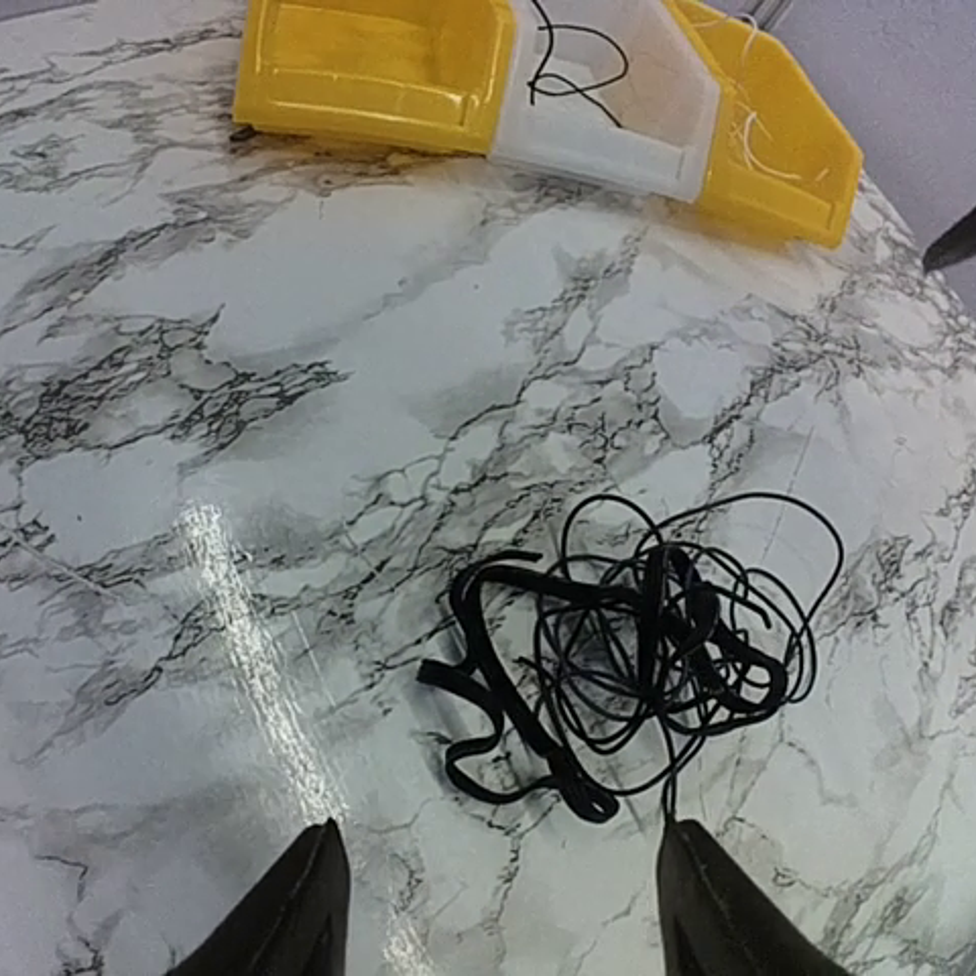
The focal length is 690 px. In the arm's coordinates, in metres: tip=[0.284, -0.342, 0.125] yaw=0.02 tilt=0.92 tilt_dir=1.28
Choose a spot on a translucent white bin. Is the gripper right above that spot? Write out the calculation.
Translucent white bin: at (667, 100)
Going straight down, the gripper lands at: (367, 827)
Gap right in the picture ≈ 0.129 m
Gap up in the picture ≈ 0.349 m
Picture right, in the arm's axes = (cos(yaw), sin(yaw)) = (cos(0.02), sin(0.02)) = (1.000, 0.020)
Picture up, in the arm's axes = (-sin(yaw), cos(yaw)) = (-0.020, 1.000)
Move = gap right × picture right + gap up × picture up = 0.129 × (1.000, 0.020) + 0.349 × (-0.020, 1.000) = (0.122, 0.352) m
New position = tip + move = (0.284, -0.342) + (0.122, 0.352) = (0.406, 0.010) m
Length of the move = √(0.122² + 0.352²) = 0.373 m
Lined up (within 0.02 m)? 0.373 ≥ 0.02, so no
